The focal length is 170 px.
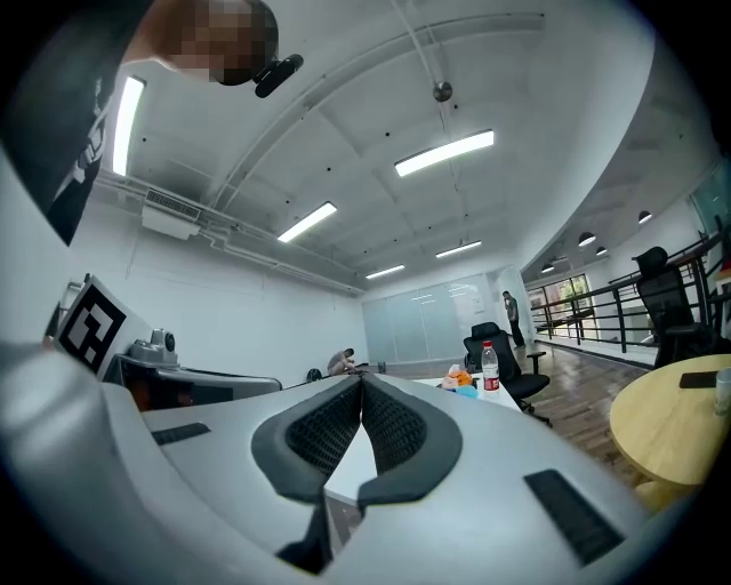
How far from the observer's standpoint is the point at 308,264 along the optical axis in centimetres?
456.6

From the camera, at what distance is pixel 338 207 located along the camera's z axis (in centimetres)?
353.2

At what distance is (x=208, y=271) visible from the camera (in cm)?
270.2

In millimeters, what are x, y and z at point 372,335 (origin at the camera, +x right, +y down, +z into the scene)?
(386, 1700, 6122)

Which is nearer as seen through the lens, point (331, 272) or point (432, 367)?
point (432, 367)

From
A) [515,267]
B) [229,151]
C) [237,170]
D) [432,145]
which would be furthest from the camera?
[515,267]

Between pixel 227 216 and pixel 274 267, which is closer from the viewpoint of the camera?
pixel 227 216

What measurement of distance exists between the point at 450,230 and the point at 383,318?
11.935 ft

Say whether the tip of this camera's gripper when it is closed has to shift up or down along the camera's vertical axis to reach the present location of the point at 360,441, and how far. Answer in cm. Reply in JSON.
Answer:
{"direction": "down", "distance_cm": 48.1}

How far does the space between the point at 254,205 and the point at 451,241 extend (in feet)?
18.25

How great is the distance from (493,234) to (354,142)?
5024 mm

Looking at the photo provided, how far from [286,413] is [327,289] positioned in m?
5.52

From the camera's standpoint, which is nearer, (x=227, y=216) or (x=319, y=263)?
(x=227, y=216)

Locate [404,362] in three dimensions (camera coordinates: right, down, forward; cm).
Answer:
(140.0, 243.9, 531.5)

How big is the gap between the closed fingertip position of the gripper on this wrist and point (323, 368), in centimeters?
505.9

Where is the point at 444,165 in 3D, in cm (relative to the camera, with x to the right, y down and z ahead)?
(154.4, -231.0, 263.5)

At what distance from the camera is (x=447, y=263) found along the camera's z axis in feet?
17.51

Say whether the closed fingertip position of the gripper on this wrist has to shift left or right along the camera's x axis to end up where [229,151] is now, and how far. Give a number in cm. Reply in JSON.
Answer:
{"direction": "left", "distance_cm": 177.9}

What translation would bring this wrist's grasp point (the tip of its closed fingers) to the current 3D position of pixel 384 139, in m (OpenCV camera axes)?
(0.346, -2.339, 2.047)

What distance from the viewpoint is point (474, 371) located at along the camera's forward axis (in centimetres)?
271.5

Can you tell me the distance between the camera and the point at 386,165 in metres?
2.63

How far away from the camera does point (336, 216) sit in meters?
3.80

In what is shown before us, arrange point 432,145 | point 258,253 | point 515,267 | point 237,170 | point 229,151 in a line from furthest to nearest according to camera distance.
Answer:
point 515,267
point 258,253
point 432,145
point 237,170
point 229,151

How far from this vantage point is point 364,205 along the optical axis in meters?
3.58

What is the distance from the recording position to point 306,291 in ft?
15.61

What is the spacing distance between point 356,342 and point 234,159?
19.237 feet

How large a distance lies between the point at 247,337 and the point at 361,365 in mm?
4022
